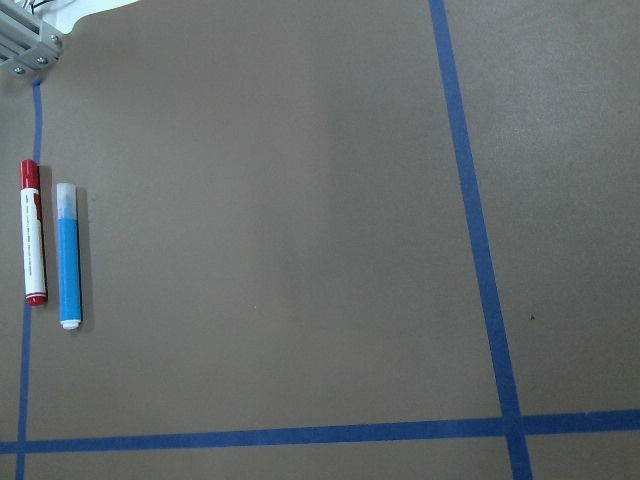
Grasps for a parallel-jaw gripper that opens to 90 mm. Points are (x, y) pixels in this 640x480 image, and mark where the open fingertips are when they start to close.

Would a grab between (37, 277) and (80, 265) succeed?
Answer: No

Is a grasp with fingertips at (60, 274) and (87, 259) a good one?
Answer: Yes

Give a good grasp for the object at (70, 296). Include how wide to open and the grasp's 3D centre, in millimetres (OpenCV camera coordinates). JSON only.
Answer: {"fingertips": [[53, 263], [92, 245]], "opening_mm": 47, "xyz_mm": [-221, 14, 411]}

